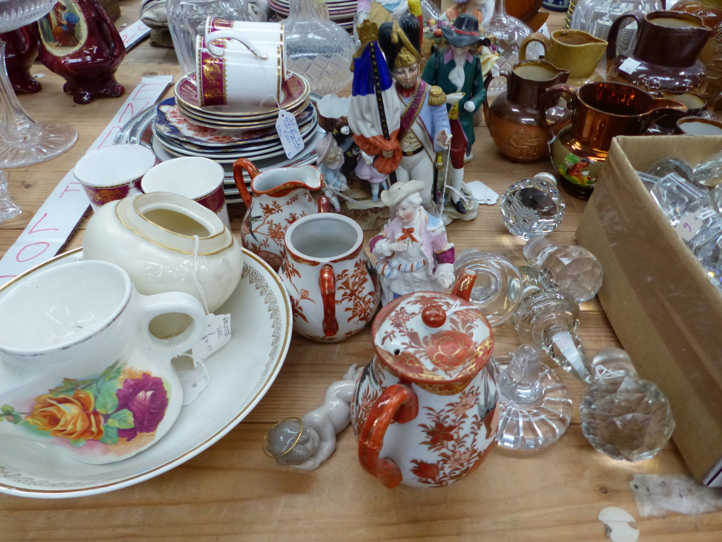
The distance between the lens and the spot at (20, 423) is 37.7 cm.
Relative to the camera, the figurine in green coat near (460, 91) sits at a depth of 59.0 cm.
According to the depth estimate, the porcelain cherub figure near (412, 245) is 46.7 cm from the camera.
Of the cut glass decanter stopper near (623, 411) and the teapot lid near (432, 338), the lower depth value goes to the teapot lid.
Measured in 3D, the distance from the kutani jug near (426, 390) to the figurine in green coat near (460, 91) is 33.9 cm.
